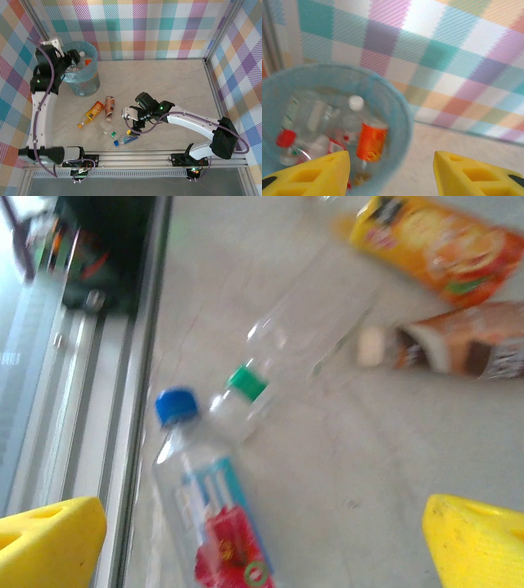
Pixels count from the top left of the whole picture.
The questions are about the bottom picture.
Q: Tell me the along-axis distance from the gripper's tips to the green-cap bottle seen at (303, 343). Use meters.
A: 0.20 m
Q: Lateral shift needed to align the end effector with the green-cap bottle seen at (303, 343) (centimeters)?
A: Right by 4 cm
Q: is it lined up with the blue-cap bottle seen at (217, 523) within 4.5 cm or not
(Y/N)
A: N
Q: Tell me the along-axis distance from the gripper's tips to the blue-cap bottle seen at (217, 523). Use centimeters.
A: 7 cm
